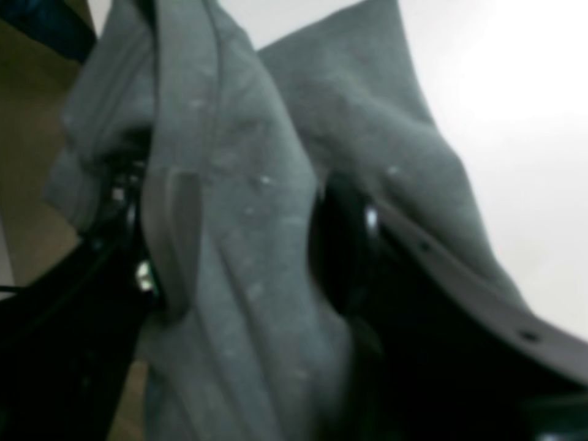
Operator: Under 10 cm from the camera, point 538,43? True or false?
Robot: False.
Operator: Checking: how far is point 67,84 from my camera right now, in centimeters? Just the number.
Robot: 103.3
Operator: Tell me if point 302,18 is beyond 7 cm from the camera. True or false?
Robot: True.
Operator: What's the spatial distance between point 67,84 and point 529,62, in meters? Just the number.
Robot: 1.287
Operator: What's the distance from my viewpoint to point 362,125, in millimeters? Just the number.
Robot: 116
